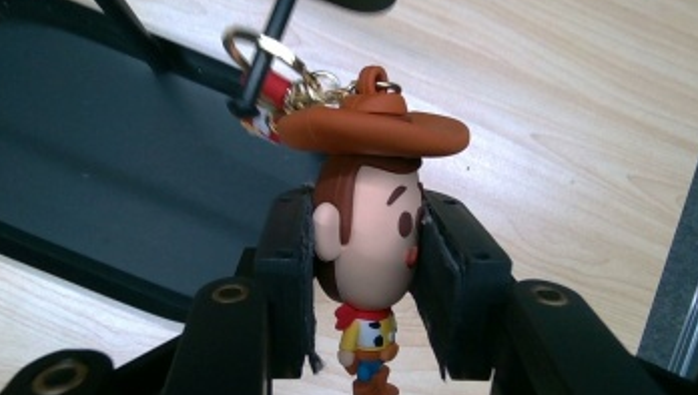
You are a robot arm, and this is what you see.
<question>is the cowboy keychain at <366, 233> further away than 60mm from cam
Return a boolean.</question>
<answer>True</answer>
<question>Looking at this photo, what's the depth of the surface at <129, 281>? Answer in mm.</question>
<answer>Approximately 272mm.</answer>
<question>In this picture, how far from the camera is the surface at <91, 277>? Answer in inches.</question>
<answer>Approximately 11in.</answer>
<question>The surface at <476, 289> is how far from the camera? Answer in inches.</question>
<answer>Approximately 3in.</answer>
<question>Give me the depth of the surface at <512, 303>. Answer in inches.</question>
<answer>Approximately 3in.</answer>
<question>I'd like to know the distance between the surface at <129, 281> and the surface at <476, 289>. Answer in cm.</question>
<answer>Approximately 26cm.</answer>
